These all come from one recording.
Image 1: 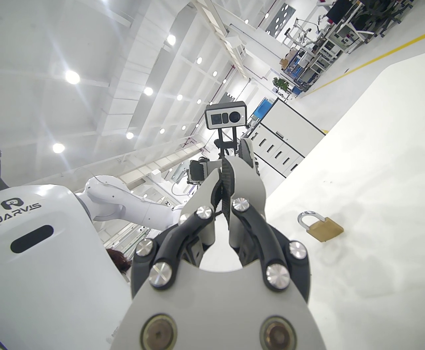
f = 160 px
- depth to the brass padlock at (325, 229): 0.24 meters
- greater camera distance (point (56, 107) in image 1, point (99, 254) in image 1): Point (56, 107) in image 1
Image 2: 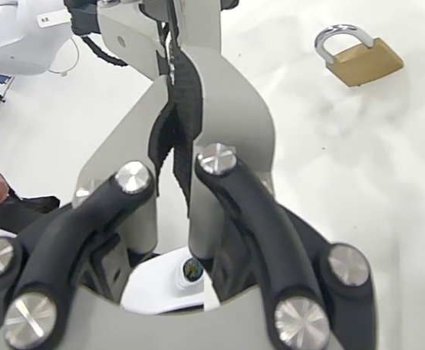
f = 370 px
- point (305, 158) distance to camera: 0.31 meters
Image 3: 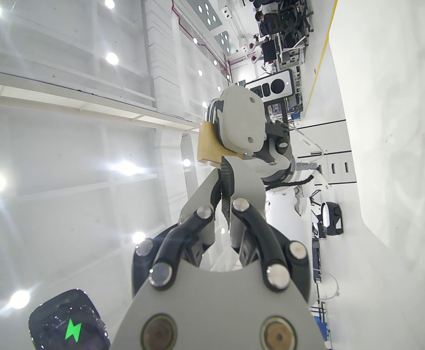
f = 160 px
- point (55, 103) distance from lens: 2.07 meters
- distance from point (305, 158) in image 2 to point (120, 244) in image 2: 0.25 meters
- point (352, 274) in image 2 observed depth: 0.08 meters
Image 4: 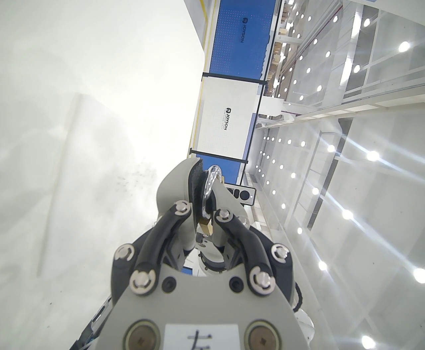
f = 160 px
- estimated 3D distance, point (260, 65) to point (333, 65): 3.22 meters
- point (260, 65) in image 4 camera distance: 2.55 meters
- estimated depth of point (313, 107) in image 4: 4.86 meters
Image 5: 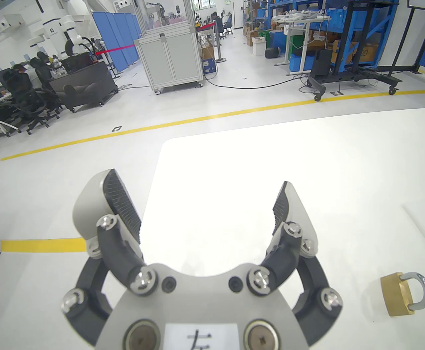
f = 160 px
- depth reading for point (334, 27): 1.94 meters
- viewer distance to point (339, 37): 2.01 meters
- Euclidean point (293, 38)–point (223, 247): 3.80 meters
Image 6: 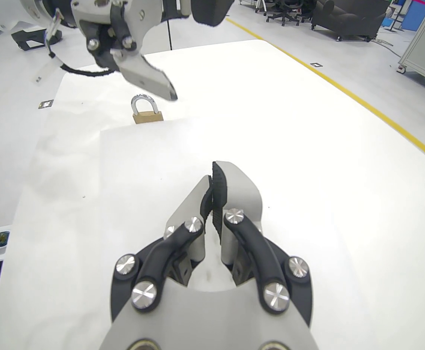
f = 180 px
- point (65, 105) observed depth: 0.35 meters
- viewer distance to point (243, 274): 0.08 meters
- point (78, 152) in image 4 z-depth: 0.16 meters
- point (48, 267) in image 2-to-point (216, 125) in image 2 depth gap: 0.03 meters
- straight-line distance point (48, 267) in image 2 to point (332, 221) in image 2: 0.23 meters
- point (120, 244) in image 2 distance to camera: 0.09 meters
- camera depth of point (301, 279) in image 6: 0.07 meters
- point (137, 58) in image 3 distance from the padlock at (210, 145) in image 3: 4.77 meters
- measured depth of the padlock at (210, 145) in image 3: 0.15 meters
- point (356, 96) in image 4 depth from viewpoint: 3.57 meters
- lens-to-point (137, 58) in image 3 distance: 3.73 meters
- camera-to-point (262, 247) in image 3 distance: 0.07 meters
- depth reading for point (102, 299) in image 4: 0.28 meters
